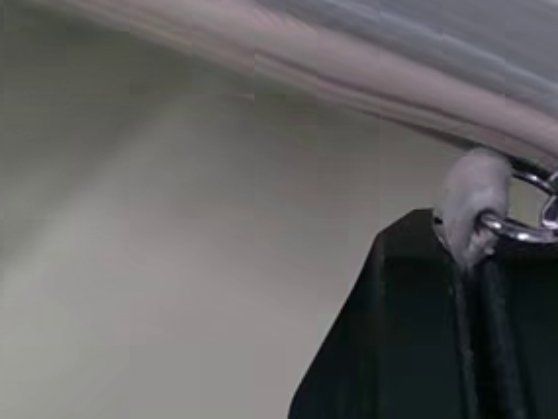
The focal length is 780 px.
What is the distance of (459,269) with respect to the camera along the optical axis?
75 millimetres

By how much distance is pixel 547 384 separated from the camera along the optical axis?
6.2 centimetres

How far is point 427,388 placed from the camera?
0.205 feet

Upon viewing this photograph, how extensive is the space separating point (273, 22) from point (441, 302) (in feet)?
0.127

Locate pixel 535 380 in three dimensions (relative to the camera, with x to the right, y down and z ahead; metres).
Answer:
(0.021, 0.014, 0.062)

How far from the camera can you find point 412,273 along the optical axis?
74 mm

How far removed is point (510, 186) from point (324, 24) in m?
0.033

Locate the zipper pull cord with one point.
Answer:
(474, 194)

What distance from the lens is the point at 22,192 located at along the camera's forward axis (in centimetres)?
15.1

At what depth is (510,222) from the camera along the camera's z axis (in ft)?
0.250

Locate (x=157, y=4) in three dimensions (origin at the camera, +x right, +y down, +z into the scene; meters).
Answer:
(-0.014, -0.024, 0.093)

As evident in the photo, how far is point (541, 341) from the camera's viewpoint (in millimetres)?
65

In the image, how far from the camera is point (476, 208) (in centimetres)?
7.7
